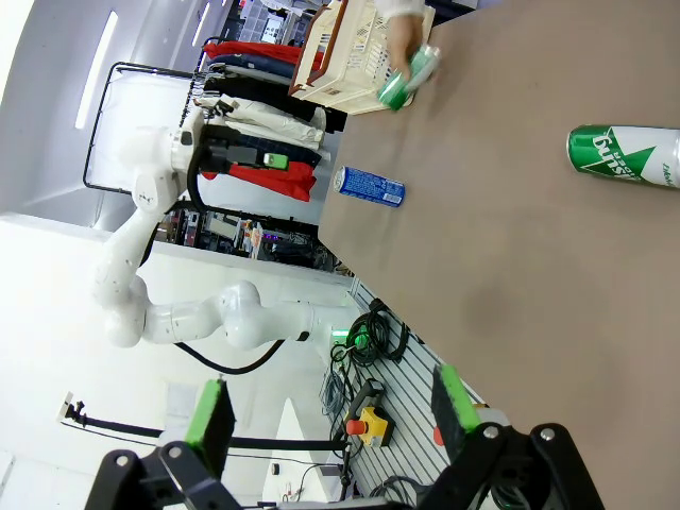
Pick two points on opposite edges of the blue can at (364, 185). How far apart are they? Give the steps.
Real size ≈ 13.9 cm
Opposite edges: (335, 177), (404, 196)
Apparent size = sqrt((404 - 335)^2 + (196 - 177)^2) = 72 px
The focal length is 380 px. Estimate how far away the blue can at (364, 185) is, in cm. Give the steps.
Depth = focal length * real size / apparent size = 380 * 13.9 / 72 = 73.4 cm
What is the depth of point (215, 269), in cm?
205.4
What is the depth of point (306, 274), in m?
2.329
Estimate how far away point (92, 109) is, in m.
2.859
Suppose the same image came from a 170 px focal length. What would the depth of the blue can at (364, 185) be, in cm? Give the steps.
Depth = focal length * real size / apparent size = 170 * 13.9 / 72 = 32.8 cm
